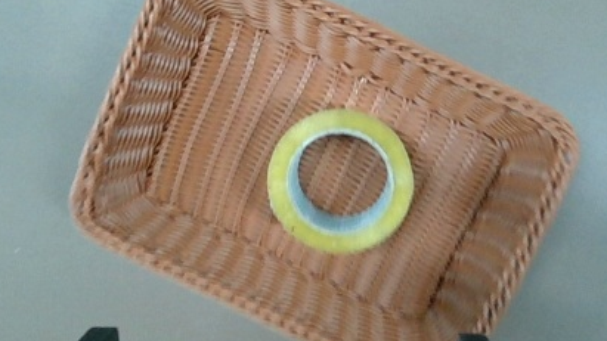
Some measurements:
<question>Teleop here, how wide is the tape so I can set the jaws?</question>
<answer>About 11.3 cm, judging by the image.</answer>
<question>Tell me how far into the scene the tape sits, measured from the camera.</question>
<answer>The tape sits about 44.5 cm away.</answer>
